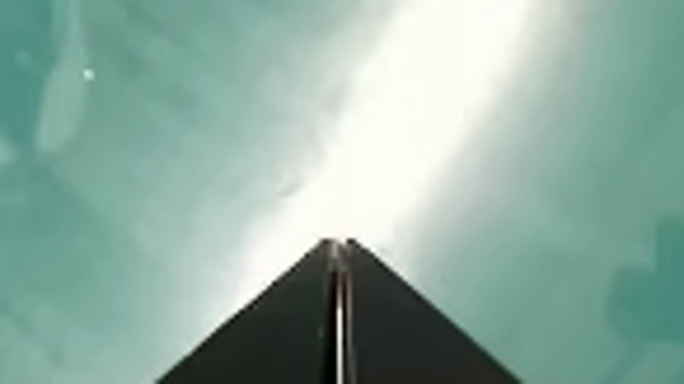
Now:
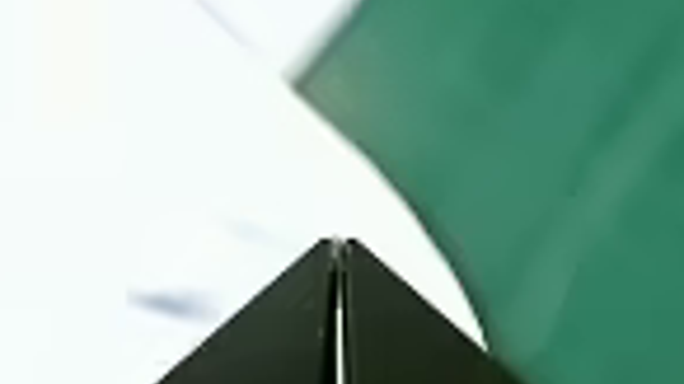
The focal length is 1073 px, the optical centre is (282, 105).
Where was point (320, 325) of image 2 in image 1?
on the gripper
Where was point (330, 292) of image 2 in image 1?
on the gripper
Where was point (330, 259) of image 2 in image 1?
on the gripper
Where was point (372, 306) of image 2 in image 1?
on the gripper
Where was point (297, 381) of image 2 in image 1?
on the gripper
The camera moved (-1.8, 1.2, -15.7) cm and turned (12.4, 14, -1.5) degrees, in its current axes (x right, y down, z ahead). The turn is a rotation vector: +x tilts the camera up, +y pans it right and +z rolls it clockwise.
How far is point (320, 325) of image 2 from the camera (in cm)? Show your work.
In image 1: it moves with the camera, so can't triangulate
Estimated depth: about 13.5 cm
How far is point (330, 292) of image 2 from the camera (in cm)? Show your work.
In image 1: it moves with the camera, so can't triangulate
Estimated depth: about 14.4 cm
